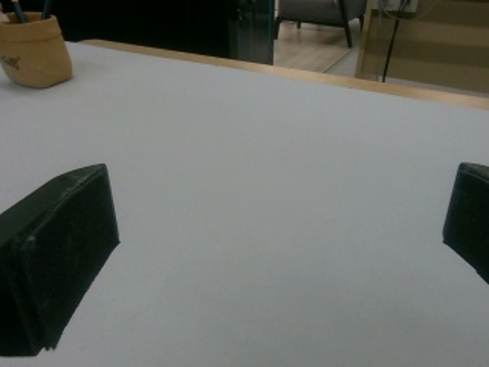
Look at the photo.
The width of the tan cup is 7.8 cm.
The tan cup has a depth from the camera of 39.2 cm.
